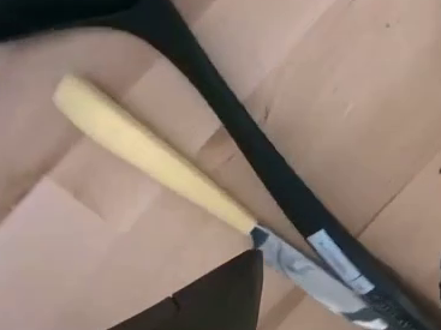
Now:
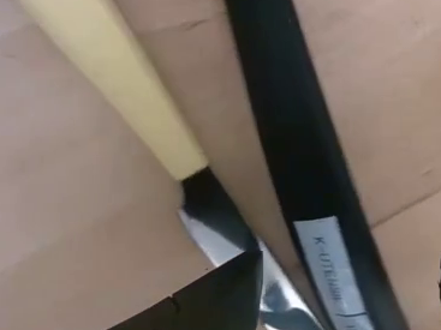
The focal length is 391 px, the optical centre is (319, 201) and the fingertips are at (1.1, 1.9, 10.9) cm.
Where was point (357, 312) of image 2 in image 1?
[357, 276]
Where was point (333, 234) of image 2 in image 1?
[326, 238]
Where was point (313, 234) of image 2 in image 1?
[317, 241]
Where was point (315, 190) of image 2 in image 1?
[310, 218]
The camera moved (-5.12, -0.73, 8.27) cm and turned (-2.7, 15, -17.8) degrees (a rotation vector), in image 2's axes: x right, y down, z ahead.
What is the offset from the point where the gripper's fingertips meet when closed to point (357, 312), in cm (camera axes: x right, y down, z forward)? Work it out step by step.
Same point in image 1: (357, 276)
Lens distortion: small
Corrected for the turn = (357, 276) rotated by (2.7, -15, 17.8) degrees = (233, 250)
Shift in x = 233 - 357 = -124 px
Pixels from centre = 233 - 319 = -86 px
Depth = (focal length * move right - pixels from centre * move ahead) / shift = (391 * (-5.12) - (-86) * 8.27) / (-124) = (-2001.92 - (-711.22)) / (-124) = -1290.7 / (-124) = 10.4 cm
Right of the camera = (x - centre x) * depth / focal length = (357 - 319) * 10.4 / 391 = 1.0 cm
Down from the camera = (y - centre y) * depth / focal length = (312 - 201) * 10.4 / 391 = 3.0 cm
From the fingertips = (right, down, depth) - fingertips = (1.0, 3.0, 10.4) - (1.1, 1.9, 10.9) = (-0.1, 1.1, -0.5) cm
Is that point where the fingertips would close? yes
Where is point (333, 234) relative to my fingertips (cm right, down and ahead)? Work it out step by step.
Same point in image 1: (326, 238)
Lens distortion: small
Corrected for the turn = (326, 238) rotated by (2.7, -15, 17.8) degrees = (214, 205)
Shift in x = 214 - 333 = -119 px
Pixels from centre = 214 - 319 = -105 px
Depth = (focal length * move right - pixels from centre * move ahead) / shift = (391 * (-5.12) - (-105) * 8.27) / (-119) = (-2001.92 - (-868.35)) / (-119) = -1133.57 / (-119) = 9.5 cm
Right of the camera = (x - centre x) * depth / focal length = (333 - 319) * 9.5 / 391 = 0.3 cm
Down from the camera = (y - centre y) * depth / focal length = (234 - 201) * 9.5 / 391 = 0.8 cm
From the fingertips = (right, down, depth) - fingertips = (0.3, 0.8, 9.5) - (1.1, 1.9, 10.9) = (-0.8, -1.1, -1.4) cm
Is that point where the fingertips would close? maybe
